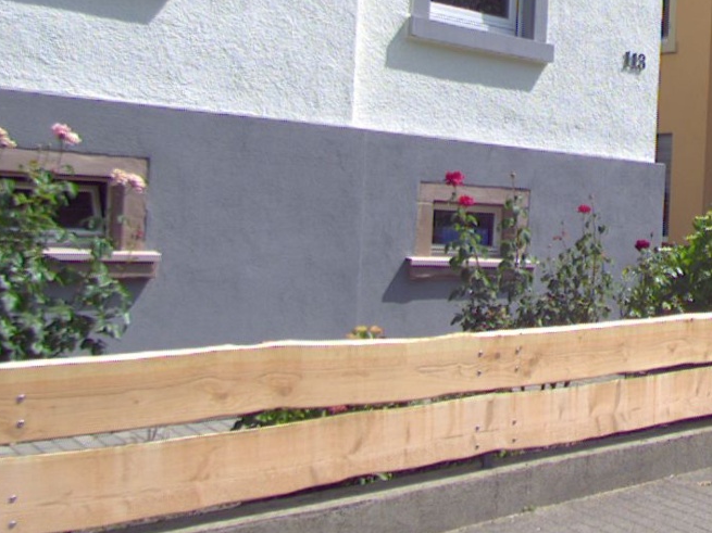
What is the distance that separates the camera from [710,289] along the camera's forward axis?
6.29 m

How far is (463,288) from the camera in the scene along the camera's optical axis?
241 inches

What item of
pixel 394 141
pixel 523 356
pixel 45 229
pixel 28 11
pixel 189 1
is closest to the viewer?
pixel 523 356

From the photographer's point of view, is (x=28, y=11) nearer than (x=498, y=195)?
Yes

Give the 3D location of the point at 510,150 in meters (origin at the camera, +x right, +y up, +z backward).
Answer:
(1.11, 0.80, -7.65)

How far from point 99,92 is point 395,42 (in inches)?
80.0

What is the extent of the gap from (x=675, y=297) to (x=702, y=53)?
982 cm

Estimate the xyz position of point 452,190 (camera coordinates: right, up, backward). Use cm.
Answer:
(67, 50, -741)

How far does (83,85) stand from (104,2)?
448 millimetres

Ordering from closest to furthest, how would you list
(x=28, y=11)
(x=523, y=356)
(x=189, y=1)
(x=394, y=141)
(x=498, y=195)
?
(x=523, y=356)
(x=28, y=11)
(x=189, y=1)
(x=394, y=141)
(x=498, y=195)

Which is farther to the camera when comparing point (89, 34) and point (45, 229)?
point (89, 34)

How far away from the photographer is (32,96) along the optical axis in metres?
5.81

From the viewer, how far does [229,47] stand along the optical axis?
21.1 ft

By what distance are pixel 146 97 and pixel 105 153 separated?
40 centimetres

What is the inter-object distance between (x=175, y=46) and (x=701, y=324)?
10.7ft

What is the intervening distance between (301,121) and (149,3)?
105 cm

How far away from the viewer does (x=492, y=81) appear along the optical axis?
7.64 m

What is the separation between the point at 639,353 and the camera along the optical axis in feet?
17.0

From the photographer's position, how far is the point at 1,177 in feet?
16.4

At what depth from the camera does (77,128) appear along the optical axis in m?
5.95

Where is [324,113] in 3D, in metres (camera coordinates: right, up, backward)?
(-0.18, 0.91, -6.77)

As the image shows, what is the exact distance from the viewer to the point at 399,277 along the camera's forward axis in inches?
285

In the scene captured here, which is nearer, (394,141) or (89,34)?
(89,34)
